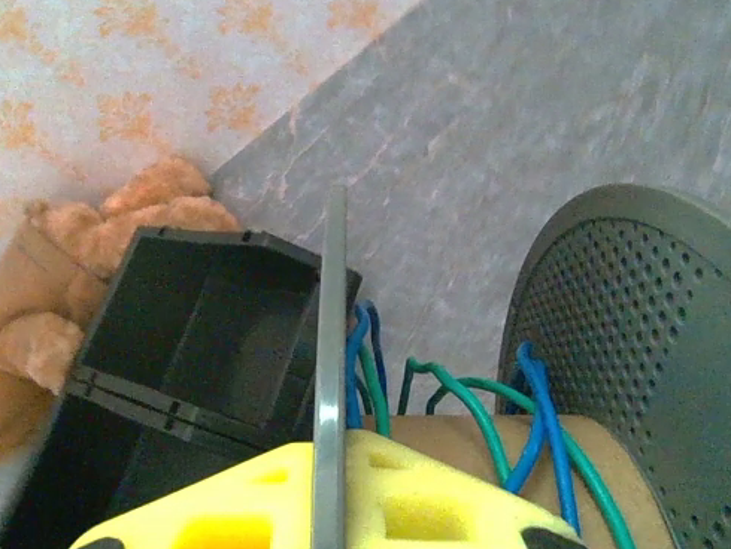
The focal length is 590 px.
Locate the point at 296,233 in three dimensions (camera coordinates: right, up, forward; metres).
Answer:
(-0.056, 0.033, 0.467)

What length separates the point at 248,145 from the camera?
552mm

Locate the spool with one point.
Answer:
(695, 336)

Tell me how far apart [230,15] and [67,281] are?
0.822 feet

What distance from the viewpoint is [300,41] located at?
1.657 ft

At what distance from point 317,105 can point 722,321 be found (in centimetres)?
45.8

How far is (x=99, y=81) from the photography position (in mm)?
464

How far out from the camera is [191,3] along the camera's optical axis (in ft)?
1.473

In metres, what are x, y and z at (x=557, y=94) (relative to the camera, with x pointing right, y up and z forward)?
(0.129, 0.121, 0.396)

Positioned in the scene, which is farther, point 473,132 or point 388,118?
point 388,118

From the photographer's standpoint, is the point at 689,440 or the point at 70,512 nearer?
the point at 689,440

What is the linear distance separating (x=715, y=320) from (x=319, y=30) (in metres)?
0.464

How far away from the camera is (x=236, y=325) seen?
1.489ft

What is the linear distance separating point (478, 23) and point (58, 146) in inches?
14.54

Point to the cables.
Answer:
(537, 433)

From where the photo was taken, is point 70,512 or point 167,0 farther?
point 167,0

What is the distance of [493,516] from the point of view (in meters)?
0.068

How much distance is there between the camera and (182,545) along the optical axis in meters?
0.065

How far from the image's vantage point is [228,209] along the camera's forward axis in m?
0.523
